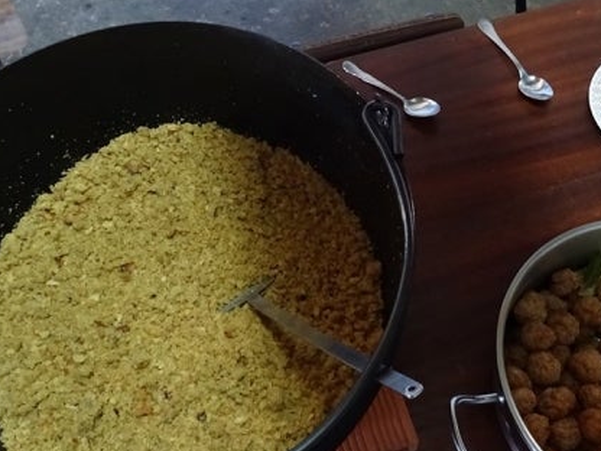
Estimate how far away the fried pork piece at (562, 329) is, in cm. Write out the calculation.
Edge pixels: (548, 323), (579, 323)
Physical size across the view: about 3.7 cm
Size in pixels = 579 - 548 = 31 px
Focal length: about 700 px
Distance from the camera = focal length * physical size / size in pixels = 700 * 3.7 / 31 = 83.5 cm
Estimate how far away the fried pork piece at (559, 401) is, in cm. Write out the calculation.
Edge pixels: (538, 403), (577, 403)
Physical size across the view: about 4.3 cm
Size in pixels = 577 - 538 = 39 px
Distance from the camera = focal length * physical size / size in pixels = 700 * 4.3 / 39 = 77.2 cm
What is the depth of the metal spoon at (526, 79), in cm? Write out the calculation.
Edge pixels: (477, 25), (548, 101)
Physical size across the view: about 16.4 cm
Size in pixels = sqrt((548 - 477)^2 + (101 - 25)^2) = 104 px
Distance from the camera = focal length * physical size / size in pixels = 700 * 16.4 / 104 = 110.4 cm
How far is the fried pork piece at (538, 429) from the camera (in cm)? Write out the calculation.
Edge pixels: (529, 414), (547, 443)
Physical size across the view: about 3.7 cm
Size in pixels = sqrt((547 - 529)^2 + (443 - 414)^2) = 34 px
Distance from the camera = focal length * physical size / size in pixels = 700 * 3.7 / 34 = 76.2 cm
